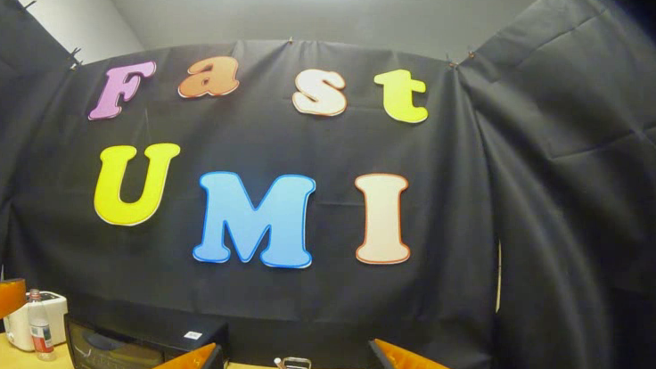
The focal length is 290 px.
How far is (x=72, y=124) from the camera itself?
0.781m

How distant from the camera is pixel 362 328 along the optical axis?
0.663 m

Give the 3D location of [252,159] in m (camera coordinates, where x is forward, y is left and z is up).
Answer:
(0.789, 0.211, 0.083)

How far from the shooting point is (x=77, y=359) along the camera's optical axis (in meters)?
0.309

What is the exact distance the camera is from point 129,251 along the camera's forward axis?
25.52 inches

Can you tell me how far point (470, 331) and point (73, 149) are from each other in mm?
1521

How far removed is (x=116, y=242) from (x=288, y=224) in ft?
1.729

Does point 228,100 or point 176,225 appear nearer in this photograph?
point 176,225

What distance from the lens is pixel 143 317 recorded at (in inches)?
18.66

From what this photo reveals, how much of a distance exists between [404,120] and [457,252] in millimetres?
495

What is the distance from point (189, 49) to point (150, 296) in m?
1.083

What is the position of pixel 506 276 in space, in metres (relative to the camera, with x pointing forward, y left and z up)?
(0.660, -0.527, -0.268)

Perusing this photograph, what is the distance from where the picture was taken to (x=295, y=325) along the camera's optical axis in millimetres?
647

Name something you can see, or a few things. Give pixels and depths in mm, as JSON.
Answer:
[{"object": "oven", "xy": [135, 349], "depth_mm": 345}]

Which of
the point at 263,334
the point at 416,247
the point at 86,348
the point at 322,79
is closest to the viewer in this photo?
the point at 86,348

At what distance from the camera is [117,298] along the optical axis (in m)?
0.591

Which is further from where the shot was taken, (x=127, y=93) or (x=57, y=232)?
(x=127, y=93)

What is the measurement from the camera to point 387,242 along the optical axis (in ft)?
2.457
